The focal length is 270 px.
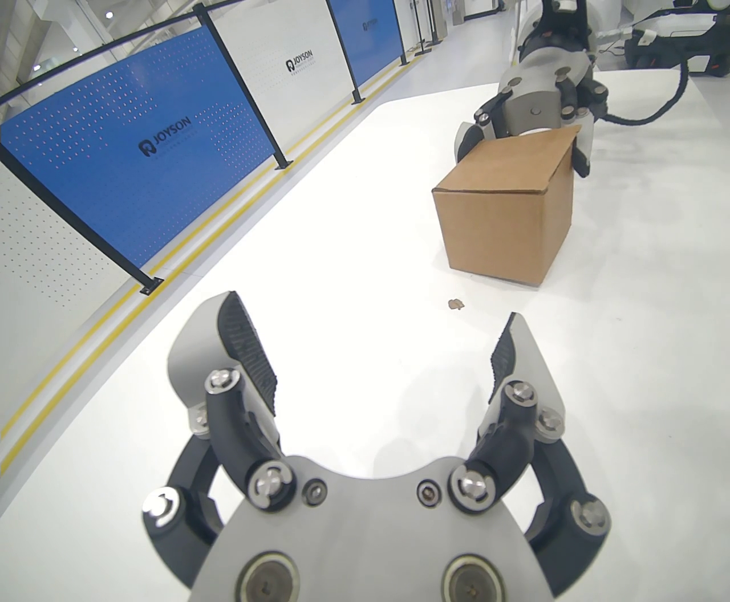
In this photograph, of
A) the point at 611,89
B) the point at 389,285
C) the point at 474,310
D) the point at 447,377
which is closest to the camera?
the point at 447,377

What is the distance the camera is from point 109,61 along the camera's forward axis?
1.313 m

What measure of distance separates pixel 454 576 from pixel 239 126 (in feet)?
8.367

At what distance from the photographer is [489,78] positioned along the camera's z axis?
230.1 cm

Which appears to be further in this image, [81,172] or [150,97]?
[150,97]

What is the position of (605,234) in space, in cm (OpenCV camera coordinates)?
(20.6, -5.9, 23.1)

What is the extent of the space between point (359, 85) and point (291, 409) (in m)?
3.706

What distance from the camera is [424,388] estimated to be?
0.641 ft

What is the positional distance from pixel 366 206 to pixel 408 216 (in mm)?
73

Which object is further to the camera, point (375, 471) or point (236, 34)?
point (236, 34)

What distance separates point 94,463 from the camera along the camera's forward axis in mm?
237

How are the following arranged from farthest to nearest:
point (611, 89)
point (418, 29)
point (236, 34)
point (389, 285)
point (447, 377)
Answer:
point (418, 29)
point (236, 34)
point (611, 89)
point (389, 285)
point (447, 377)

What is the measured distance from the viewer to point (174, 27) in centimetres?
152.6

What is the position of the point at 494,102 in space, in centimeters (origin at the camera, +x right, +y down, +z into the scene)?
(10.7, -17.5, 23.3)

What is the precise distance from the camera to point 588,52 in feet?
0.708

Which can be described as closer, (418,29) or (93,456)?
(93,456)

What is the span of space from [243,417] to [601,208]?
1.091 ft

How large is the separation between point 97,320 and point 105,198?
71.0cm

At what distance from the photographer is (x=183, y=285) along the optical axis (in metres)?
1.630

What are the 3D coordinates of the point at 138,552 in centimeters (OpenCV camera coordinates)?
(-16.8, 18.1, 17.6)

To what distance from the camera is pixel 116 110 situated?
1.364 m

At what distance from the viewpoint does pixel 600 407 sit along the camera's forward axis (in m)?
0.155

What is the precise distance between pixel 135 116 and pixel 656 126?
2.213m
